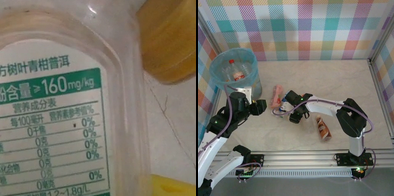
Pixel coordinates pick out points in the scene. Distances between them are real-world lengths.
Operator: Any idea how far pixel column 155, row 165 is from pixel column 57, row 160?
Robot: 3.2 in.
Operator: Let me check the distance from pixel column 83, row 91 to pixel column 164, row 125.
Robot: 3.1 in.
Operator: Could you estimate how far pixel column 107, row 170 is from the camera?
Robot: 2.8 in.
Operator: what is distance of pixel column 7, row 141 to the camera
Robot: 2.5 in.
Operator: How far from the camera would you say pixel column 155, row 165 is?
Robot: 5.5 in.
